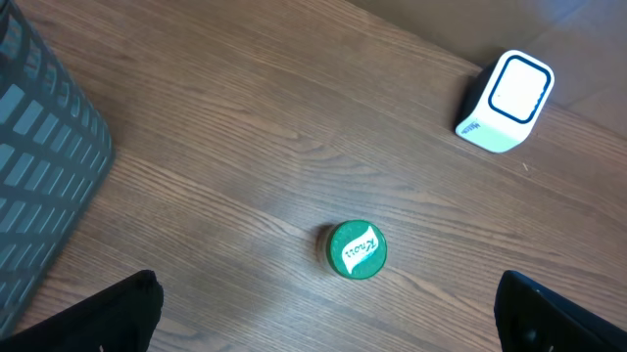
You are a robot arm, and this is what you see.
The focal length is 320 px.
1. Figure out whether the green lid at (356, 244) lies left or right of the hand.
Right
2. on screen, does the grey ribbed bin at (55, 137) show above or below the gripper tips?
Above
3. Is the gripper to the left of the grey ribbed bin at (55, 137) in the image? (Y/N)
N
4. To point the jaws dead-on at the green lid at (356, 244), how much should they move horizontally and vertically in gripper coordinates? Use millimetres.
Right: 46 mm / down: 149 mm
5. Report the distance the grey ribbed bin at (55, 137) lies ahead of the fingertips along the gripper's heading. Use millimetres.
175 mm
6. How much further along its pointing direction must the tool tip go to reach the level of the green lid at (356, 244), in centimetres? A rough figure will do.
21 cm
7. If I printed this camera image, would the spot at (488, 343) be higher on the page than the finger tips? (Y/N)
N
